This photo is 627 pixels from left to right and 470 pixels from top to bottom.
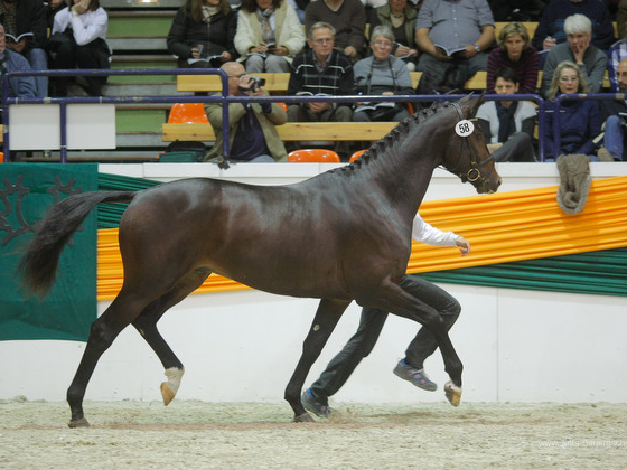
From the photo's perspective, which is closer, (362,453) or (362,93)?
(362,453)

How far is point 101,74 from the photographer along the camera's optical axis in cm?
1395

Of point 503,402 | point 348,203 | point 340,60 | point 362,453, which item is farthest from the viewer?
point 340,60

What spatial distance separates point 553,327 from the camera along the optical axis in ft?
45.8

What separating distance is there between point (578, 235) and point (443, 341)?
2.99m

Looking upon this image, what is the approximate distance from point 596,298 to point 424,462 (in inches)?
205

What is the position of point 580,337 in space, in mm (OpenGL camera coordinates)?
(2068, -793, -13960)

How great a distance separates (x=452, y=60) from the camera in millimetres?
18369

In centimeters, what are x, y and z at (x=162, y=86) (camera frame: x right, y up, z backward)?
(-172, 169, -2055)

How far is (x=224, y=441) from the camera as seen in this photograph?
1003 cm

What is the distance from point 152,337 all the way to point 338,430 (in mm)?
1462

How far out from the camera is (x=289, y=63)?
1844 cm

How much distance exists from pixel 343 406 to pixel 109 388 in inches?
72.9

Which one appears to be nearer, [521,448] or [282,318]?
[521,448]

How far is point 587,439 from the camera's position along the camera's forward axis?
1046cm

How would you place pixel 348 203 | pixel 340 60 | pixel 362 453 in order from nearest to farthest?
pixel 362 453, pixel 348 203, pixel 340 60

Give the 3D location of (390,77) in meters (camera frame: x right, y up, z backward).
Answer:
(0.71, 1.47, -16.79)

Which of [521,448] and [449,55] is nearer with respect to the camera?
[521,448]

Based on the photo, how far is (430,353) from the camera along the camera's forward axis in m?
12.5

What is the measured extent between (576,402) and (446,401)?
1.01 metres

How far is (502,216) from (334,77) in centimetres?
312

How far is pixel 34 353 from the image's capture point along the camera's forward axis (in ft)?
46.1

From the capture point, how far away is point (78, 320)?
1395 centimetres
